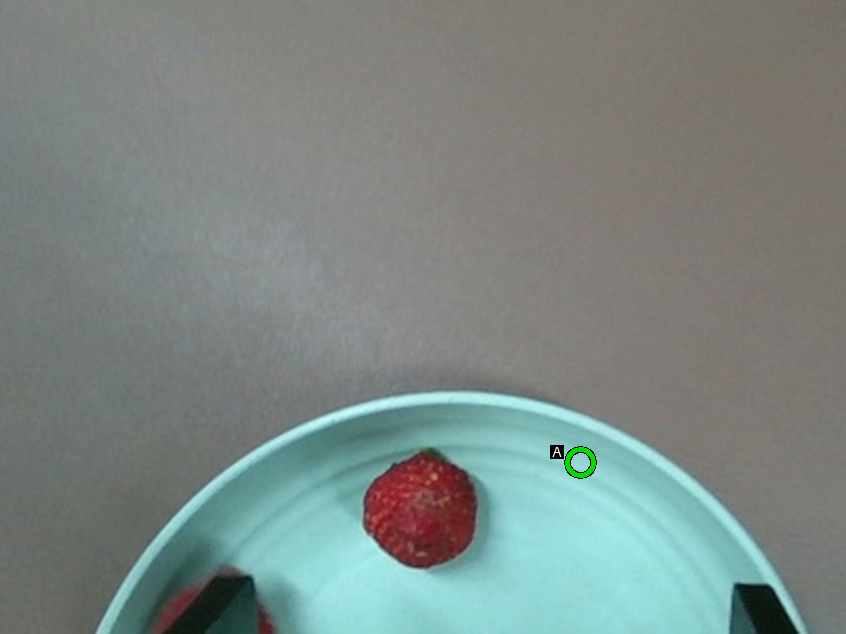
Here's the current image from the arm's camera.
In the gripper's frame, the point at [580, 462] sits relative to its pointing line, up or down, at 1.7 cm up.
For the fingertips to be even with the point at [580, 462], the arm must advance 6.8 cm.
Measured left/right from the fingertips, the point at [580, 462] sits 2.0 cm right.
